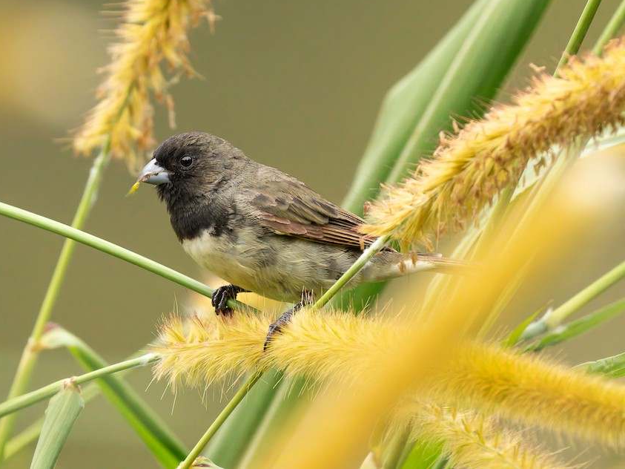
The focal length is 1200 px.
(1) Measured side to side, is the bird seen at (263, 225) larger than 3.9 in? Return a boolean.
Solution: false
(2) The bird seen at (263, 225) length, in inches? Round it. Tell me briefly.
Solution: The longest measurement of the bird seen at (263, 225) is around 4 in.
